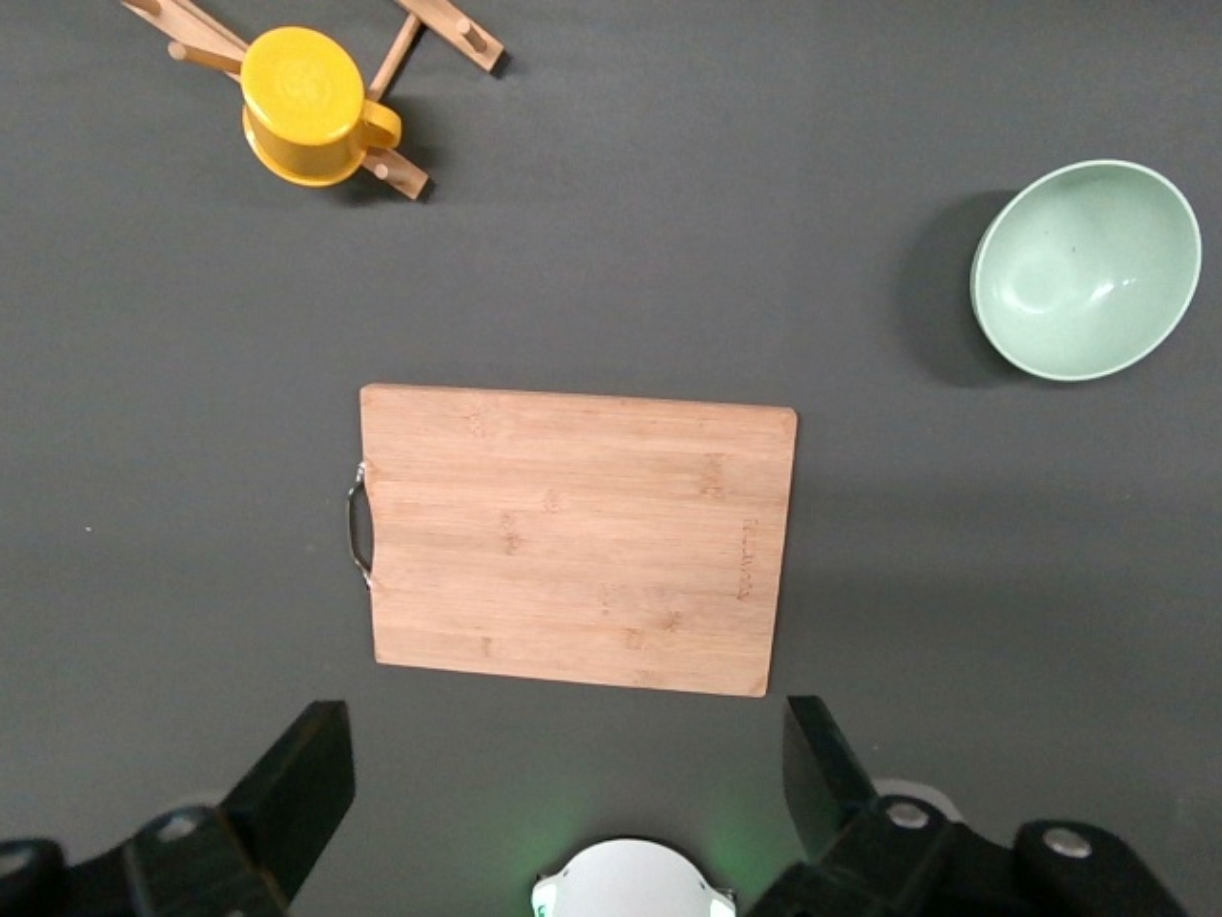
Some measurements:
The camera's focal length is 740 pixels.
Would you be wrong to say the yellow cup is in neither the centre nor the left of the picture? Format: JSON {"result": "yes"}
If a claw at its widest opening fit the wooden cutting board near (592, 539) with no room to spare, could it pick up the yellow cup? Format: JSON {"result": "yes"}
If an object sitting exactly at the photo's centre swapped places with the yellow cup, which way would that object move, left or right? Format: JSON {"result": "left"}
